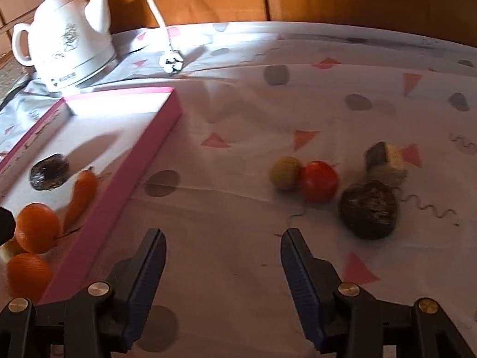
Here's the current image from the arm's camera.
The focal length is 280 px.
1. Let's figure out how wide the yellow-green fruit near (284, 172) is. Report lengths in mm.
21 mm
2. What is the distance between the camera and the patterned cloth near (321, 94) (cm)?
29.3 cm
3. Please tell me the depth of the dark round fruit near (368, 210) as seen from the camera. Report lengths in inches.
6.5 in
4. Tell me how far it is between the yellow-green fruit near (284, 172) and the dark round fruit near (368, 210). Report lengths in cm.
6.6 cm
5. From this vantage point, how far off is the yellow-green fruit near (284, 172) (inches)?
7.9 in
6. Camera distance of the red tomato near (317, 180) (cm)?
19.1 cm
